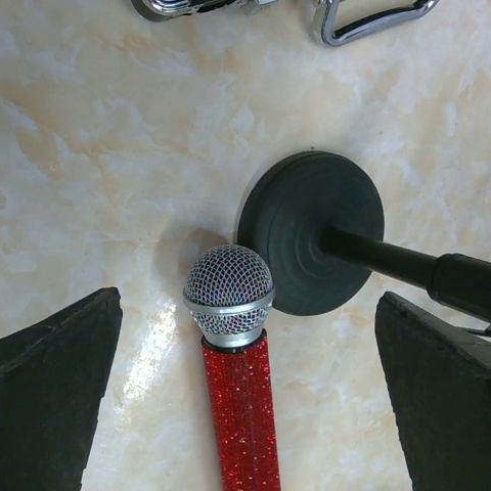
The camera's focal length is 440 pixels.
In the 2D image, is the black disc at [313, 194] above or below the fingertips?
Above
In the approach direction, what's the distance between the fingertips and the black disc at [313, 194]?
120 mm
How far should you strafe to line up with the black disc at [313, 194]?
Right by 43 mm
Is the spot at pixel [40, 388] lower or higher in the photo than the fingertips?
Lower
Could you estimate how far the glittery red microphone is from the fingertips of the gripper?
79 mm
